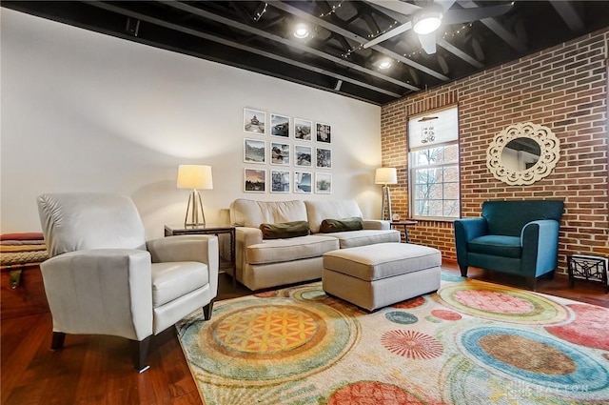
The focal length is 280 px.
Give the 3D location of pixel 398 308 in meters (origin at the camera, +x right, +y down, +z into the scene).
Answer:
(0.75, 0.85, 2.27)

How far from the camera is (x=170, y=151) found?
10.4ft

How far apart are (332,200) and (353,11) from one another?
2278 millimetres

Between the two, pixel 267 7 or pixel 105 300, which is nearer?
pixel 105 300

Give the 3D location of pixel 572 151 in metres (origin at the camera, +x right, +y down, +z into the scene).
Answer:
(2.83, -0.54, 2.98)

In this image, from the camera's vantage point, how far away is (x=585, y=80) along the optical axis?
2.90m

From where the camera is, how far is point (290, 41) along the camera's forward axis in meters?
2.98

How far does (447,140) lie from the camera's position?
4152 mm

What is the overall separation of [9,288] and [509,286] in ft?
14.3

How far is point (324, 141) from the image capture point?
4.37 meters

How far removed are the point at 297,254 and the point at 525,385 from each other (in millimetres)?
1931

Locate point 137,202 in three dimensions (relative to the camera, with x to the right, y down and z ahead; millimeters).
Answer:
(-1764, 0, 2982)

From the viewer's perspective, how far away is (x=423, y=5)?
2281 mm

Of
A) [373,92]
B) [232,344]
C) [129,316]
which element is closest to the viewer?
[129,316]

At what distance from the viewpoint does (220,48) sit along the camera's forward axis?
11.2 feet

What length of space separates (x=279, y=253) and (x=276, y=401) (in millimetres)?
1575

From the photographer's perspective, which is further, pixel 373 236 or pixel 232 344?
pixel 373 236

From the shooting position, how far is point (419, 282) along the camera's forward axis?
7.97 feet

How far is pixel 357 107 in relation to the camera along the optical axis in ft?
15.7

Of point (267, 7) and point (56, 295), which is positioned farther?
point (267, 7)

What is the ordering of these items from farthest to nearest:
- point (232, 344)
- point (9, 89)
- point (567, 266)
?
point (567, 266), point (9, 89), point (232, 344)

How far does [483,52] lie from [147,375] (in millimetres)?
4699

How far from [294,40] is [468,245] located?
2926 mm
